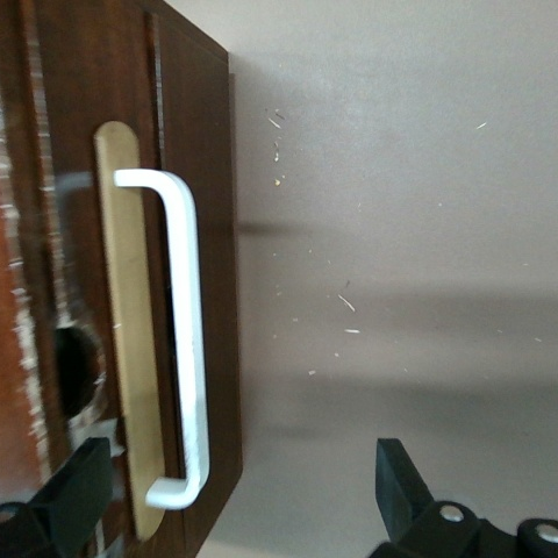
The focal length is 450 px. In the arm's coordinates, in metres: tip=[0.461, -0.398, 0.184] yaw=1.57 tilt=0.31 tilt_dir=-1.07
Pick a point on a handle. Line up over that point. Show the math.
Handle: at (188, 337)
Going straight down, the gripper lands at: (328, 306)
Gap right in the picture: about -0.038 m
Gap up in the picture: about 0.029 m (as if seen from straight overhead; perspective puts the point's pixel below the landing spot)
Picture right, in the arm's axes = (cos(yaw), sin(yaw)) = (cos(1.57), sin(1.57)) = (0.001, 1.000)
Picture up, in the arm's axes = (-sin(yaw), cos(yaw)) = (-1.000, 0.001)
Move = gap right * picture right + gap up * picture up = -0.038 * (0.001, 1.000) + 0.029 * (-1.000, 0.001) = (-0.029, -0.038) m
Target = tip + move = (0.461, -0.398) + (-0.029, -0.038) = (0.432, -0.436) m
Distance to move = sqrt((-0.029)^2 + (-0.038)^2) = 0.048 m
Lined up before moving (within 0.02 m)? 0.048 >= 0.02, so no
